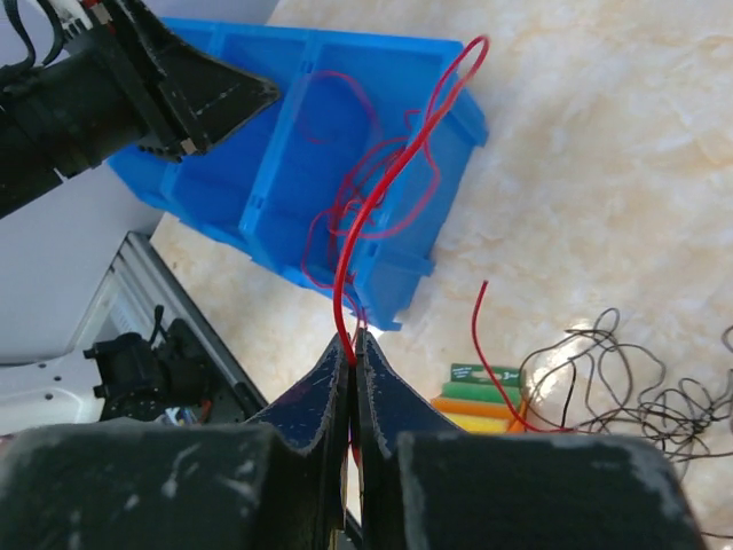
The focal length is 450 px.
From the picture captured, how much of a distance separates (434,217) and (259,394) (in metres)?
0.310

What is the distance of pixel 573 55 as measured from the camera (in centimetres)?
40.1

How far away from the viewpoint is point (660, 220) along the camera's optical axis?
35.0 centimetres

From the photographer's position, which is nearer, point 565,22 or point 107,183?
point 565,22

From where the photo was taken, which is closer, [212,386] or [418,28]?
[418,28]

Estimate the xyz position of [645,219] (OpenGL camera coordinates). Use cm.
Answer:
(22.4, 4.8, -35.6)

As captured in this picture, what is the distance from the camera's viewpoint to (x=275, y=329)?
55.2 centimetres

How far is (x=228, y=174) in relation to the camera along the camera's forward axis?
56.3 centimetres

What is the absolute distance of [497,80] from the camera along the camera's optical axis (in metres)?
0.437

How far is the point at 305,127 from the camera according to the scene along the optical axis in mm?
433

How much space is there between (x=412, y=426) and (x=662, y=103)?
40.3 centimetres

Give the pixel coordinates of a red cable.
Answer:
(389,172)

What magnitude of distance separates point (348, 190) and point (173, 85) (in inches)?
10.30

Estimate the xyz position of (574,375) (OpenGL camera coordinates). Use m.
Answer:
(0.172, -0.080, -0.370)

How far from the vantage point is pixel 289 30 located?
43.8 cm

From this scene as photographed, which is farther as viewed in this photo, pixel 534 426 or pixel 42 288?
pixel 42 288

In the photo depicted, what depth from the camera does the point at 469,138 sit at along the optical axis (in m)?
0.420

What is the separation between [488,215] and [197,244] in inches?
16.82
